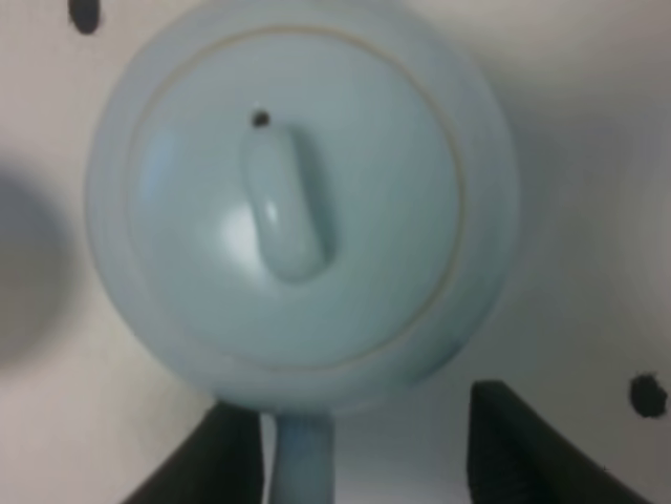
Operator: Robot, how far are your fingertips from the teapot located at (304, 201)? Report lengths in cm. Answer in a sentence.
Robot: Measured from the fingertips, the teapot located at (304, 201) is 5.3 centimeters away.
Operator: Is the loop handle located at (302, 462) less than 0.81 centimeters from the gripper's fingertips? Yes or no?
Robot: No.
